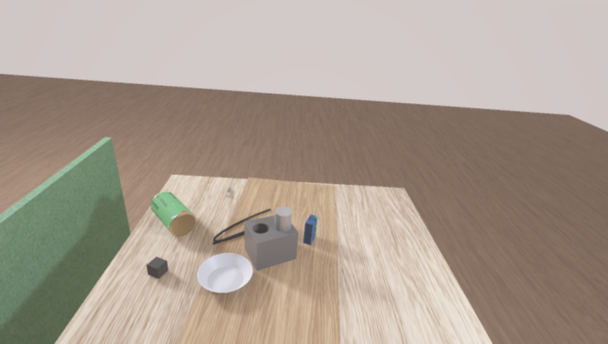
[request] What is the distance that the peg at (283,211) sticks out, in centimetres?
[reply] around 4 cm
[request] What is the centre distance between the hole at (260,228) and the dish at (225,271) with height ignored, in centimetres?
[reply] around 10 cm
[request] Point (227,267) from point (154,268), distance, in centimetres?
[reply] around 15 cm
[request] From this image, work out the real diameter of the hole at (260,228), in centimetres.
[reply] around 4 cm
